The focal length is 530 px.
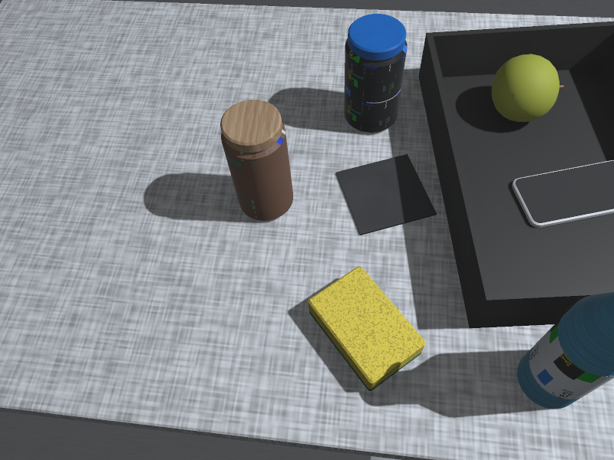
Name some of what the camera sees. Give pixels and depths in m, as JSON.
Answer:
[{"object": "tile", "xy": [384, 194], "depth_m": 0.650}, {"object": "sponge", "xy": [365, 327], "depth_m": 0.532}, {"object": "jar", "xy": [374, 71], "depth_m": 0.609}]

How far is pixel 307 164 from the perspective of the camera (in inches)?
26.91

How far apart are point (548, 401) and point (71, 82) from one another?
29.51 inches

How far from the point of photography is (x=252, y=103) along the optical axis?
1.791ft

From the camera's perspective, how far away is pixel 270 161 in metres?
0.545

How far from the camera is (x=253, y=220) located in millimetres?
643

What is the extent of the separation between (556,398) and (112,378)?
438 millimetres

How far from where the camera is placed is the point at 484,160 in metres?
0.669

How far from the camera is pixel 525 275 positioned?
1.918ft

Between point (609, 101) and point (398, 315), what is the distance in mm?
443

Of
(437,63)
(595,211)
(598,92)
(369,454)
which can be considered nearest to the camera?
(369,454)

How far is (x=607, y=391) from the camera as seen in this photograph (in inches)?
20.46

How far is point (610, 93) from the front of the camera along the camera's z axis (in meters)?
0.717

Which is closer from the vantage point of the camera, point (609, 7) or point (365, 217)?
point (365, 217)

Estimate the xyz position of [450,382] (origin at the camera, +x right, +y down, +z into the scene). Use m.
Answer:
(0.145, 0.154, 0.531)

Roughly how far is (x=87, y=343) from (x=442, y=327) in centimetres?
38.3

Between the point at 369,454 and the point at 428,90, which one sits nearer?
the point at 369,454

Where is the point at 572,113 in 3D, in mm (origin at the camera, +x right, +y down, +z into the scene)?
(354, -155, 702)
